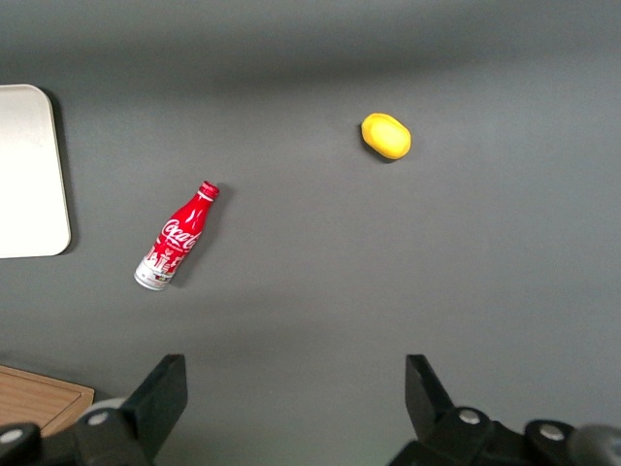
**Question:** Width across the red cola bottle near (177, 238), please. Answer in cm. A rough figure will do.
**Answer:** About 5 centimeters

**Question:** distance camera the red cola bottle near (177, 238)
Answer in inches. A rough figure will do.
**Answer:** About 22 inches

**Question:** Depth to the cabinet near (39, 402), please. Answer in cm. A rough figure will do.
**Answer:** About 59 centimeters

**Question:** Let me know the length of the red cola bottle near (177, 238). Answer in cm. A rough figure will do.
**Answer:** About 19 centimeters

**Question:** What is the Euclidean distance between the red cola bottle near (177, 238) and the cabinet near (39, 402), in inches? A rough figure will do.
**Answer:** About 14 inches

